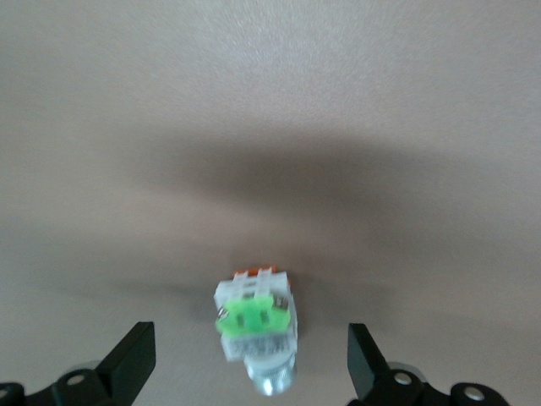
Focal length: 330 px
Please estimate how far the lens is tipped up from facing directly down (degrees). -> 19
